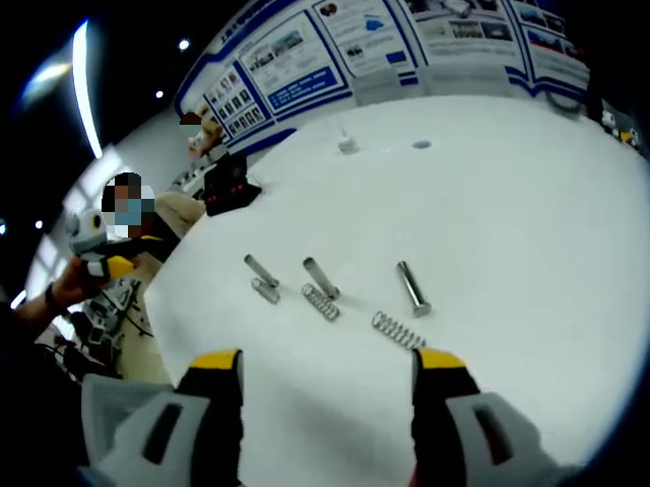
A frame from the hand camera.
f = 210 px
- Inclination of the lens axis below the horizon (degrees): 39 degrees
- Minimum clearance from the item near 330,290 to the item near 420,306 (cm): 6.4 cm
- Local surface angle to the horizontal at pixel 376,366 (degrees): 0 degrees
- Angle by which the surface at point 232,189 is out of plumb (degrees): 36 degrees
